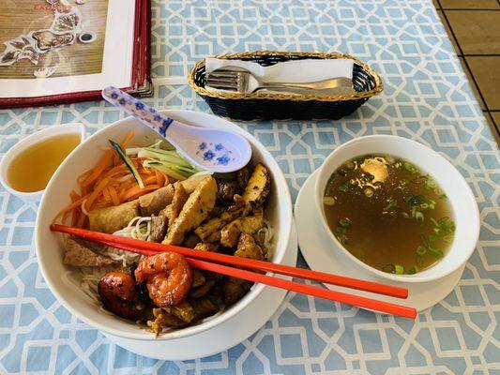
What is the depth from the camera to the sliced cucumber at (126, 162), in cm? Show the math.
Opposite edges: (112, 139), (144, 187)
Physical span parallel to the image plane: about 5.1 cm
Span in pixels = sqrt((144 - 112)^2 + (187 - 139)^2) = 58 px
Focal length: about 400 px
Depth = focal length * physical span / span in pixels = 400 * 5.1 / 58 = 35.2 cm
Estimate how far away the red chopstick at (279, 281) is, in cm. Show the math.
Opposite edges: (102, 243), (416, 315)
Physical span parallel to the image plane: about 20.6 cm
Span in pixels = sqrt((416 - 102)^2 + (315 - 243)^2) = 322 px
Depth = focal length * physical span / span in pixels = 400 * 20.6 / 322 = 25.6 cm
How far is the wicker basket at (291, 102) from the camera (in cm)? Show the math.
Opposite edges: (189, 85), (382, 85)
Physical span parallel to the image plane: about 20.5 cm
Span in pixels = 382 - 189 = 193 px
Depth = focal length * physical span / span in pixels = 400 * 20.5 / 193 = 42.5 cm
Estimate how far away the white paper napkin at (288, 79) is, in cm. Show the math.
Opposite edges: (205, 76), (352, 77)
Physical span parallel to the image plane: about 16.3 cm
Span in pixels = sqrt((352 - 205)^2 + (77 - 76)^2) = 147 px
Depth = focal length * physical span / span in pixels = 400 * 16.3 / 147 = 44.4 cm
